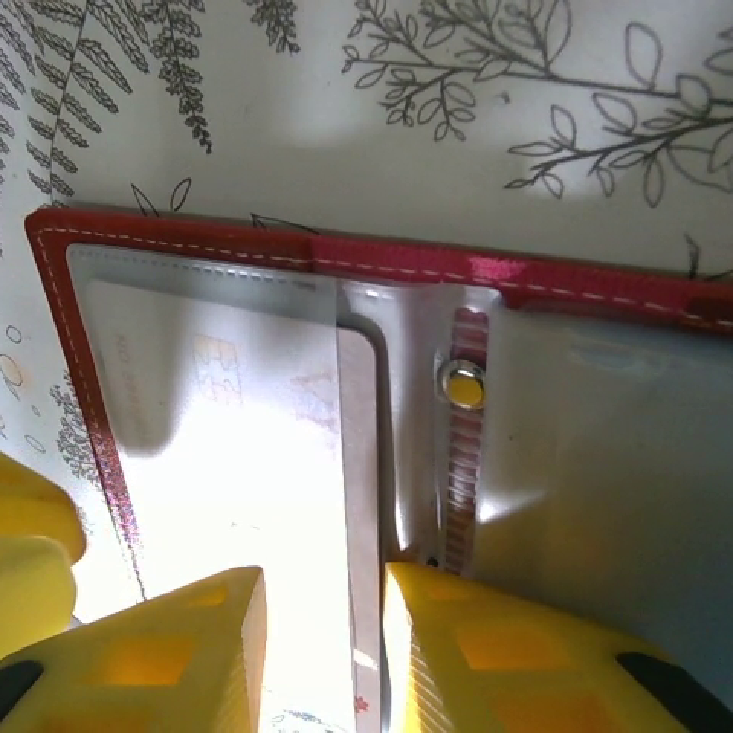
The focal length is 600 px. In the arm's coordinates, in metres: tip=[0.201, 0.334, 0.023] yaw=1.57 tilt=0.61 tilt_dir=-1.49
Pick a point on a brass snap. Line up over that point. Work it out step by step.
Brass snap: at (463, 390)
Going straight down, the gripper lands at: (347, 568)
Gap right in the picture ≈ 0.016 m
Gap up in the picture ≈ 0.039 m
Picture right, in the arm's axes = (cos(yaw), sin(yaw)) = (cos(1.57), sin(1.57)) = (0.001, 1.000)
Picture up, in the arm's axes = (-sin(yaw), cos(yaw)) = (-1.000, 0.001)
Move = gap right × picture right + gap up × picture up = 0.016 × (0.001, 1.000) + 0.039 × (-1.000, 0.001) = (-0.039, 0.016) m
Target = tip + move = (0.201, 0.334) + (-0.039, 0.016) = (0.162, 0.350) m
Length of the move = √((-0.039)² + 0.016²) = 0.042 m
Lined up to begin with (within 0.02 m)? 0.042 ≥ 0.02, so no
